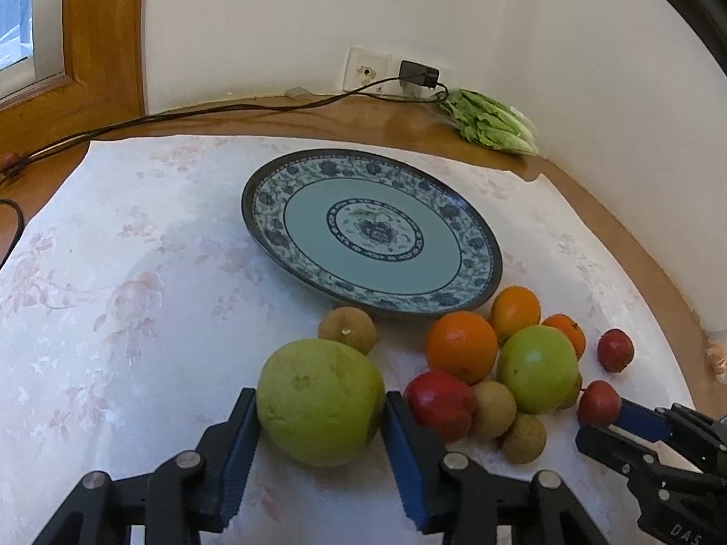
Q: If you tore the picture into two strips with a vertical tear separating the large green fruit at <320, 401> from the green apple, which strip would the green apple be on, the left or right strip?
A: right
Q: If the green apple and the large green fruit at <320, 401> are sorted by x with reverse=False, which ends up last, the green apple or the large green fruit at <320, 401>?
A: the green apple
